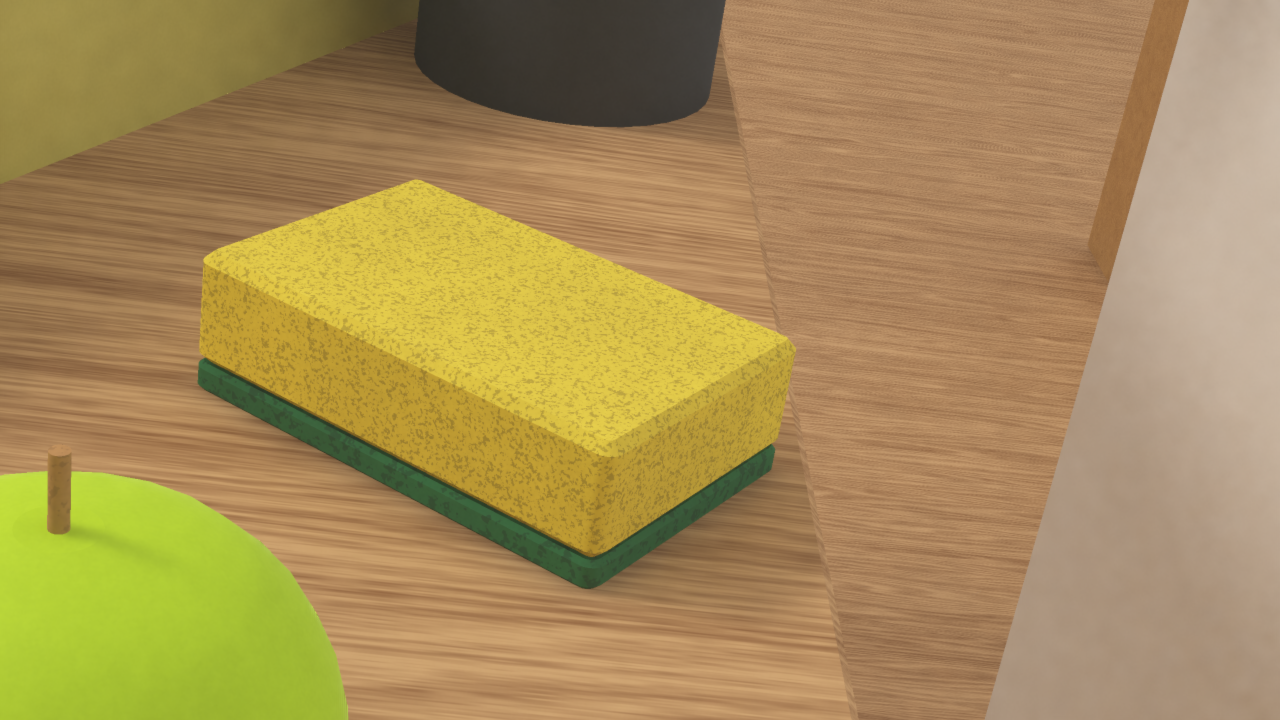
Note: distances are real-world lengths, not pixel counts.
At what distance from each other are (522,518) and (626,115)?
8.81 inches

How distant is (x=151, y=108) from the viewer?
1.606ft

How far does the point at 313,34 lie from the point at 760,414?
239 millimetres

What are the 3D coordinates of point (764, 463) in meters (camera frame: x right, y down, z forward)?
(0.024, 0.020, 0.375)

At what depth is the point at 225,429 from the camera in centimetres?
36.5

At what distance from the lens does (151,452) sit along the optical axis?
354mm

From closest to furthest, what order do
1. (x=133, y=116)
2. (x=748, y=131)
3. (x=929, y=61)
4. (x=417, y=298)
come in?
1. (x=417, y=298)
2. (x=133, y=116)
3. (x=748, y=131)
4. (x=929, y=61)

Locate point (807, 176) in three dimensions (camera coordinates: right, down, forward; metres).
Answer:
(0.224, -0.245, 2.590)

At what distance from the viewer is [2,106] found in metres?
0.439

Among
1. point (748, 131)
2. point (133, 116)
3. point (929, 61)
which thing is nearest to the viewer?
point (133, 116)

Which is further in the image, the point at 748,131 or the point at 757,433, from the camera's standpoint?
the point at 748,131

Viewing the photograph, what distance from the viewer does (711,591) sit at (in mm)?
340

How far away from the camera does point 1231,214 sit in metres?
1.086

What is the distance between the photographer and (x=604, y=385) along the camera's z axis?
340 millimetres

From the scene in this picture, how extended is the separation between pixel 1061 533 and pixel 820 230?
3.762 ft

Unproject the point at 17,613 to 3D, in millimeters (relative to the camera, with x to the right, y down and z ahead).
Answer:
(-66, 27, 205)

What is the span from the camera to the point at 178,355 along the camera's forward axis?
0.387 m

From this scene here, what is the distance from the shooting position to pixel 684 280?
455 mm

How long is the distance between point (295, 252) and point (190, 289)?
54mm

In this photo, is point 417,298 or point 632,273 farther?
point 632,273

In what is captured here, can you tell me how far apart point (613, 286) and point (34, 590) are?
0.601ft

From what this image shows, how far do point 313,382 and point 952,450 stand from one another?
165.4 centimetres
